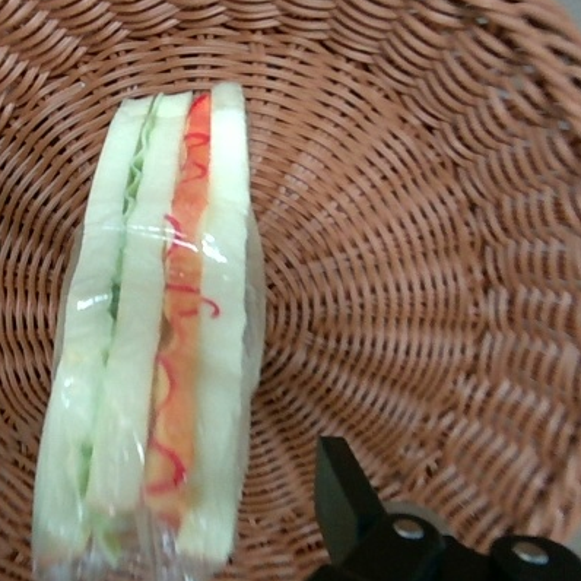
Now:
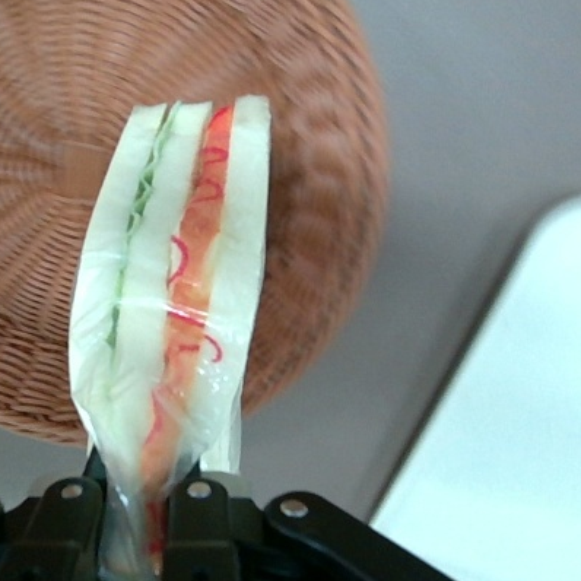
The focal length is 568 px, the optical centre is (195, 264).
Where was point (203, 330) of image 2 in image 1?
moved
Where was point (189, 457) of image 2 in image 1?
moved
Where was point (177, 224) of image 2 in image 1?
moved
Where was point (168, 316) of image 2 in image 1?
moved
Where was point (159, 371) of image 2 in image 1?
moved
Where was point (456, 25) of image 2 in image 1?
out of view
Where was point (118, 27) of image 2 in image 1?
[303, 145]
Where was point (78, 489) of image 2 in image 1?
on the gripper
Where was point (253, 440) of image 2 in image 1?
out of view
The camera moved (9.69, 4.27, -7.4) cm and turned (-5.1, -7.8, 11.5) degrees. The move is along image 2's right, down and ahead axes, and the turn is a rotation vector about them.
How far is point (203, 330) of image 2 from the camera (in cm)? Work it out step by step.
In image 1: it moved, so can't triangulate
Estimated depth ≈ 13.3 cm
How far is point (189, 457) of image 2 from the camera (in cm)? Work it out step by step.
In image 1: it moved, so can't triangulate
Estimated depth ≈ 13.1 cm
